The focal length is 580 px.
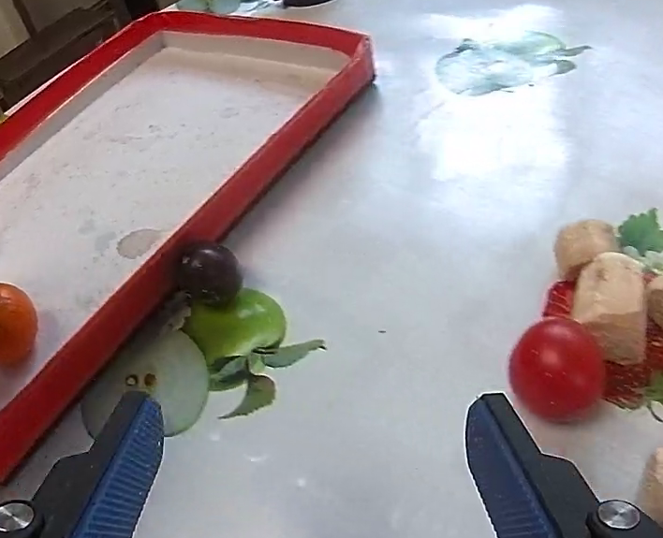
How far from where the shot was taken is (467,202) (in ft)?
0.822

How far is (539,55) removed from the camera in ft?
1.054

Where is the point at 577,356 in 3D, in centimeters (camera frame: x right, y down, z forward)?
(7.4, 2.6, 16.1)

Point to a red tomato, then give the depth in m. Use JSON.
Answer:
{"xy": [556, 367], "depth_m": 0.161}

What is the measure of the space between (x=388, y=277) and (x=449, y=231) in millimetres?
35

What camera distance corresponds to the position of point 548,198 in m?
0.243

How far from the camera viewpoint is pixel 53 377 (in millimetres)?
197

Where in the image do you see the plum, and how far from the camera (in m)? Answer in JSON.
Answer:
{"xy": [209, 270], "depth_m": 0.223}

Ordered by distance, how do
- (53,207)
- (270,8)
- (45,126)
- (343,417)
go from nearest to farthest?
1. (343,417)
2. (53,207)
3. (45,126)
4. (270,8)

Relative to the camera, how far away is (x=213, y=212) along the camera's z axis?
9.55 inches

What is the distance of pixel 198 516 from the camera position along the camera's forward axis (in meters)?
0.179

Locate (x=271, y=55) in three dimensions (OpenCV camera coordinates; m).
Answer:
(-0.039, -0.141, 0.362)

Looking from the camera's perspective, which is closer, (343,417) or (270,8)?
(343,417)

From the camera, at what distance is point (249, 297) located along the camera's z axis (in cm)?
23.9

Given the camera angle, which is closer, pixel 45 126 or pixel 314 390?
pixel 314 390

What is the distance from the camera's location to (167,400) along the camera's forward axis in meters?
0.212

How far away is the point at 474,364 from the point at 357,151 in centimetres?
13.8

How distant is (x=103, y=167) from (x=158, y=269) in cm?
13.2

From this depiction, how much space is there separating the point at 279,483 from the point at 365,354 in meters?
0.057
